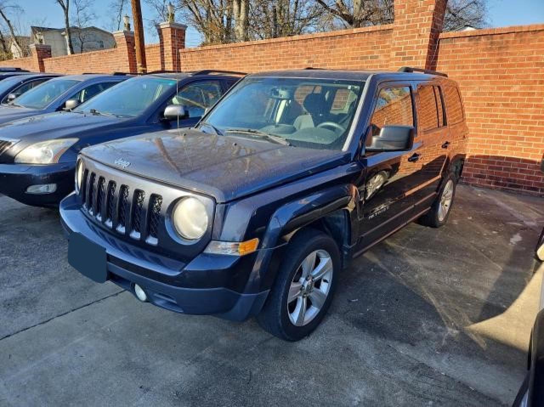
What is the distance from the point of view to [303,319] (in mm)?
2732

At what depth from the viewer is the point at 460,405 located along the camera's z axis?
2.28 meters

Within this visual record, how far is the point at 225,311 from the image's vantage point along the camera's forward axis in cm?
224

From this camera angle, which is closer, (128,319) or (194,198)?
(194,198)

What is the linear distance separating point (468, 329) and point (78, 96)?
21.9 ft

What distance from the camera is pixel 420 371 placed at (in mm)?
2529

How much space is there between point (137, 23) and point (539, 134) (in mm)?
10510

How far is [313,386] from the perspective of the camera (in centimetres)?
237

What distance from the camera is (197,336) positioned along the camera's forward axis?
9.11 feet

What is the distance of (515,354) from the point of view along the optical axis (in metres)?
2.74

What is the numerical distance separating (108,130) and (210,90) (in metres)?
1.66

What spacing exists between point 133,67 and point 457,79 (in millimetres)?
11581

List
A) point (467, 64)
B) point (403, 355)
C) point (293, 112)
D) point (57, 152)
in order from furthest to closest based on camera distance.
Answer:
point (467, 64)
point (57, 152)
point (293, 112)
point (403, 355)

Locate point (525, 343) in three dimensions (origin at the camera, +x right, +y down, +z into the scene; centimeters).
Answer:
(187, 103, 288)

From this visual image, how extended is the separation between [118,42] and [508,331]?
15.3 m

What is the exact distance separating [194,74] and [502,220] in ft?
15.8

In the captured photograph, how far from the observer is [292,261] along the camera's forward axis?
244 centimetres

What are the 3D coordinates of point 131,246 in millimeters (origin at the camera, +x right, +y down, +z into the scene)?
(-854, 262, 2363)

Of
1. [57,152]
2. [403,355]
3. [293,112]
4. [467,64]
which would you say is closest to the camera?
[403,355]

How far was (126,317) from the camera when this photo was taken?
9.66 feet

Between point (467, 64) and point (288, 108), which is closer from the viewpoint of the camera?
point (288, 108)

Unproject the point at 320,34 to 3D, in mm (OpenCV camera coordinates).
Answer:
(1096, -3816, 8781)
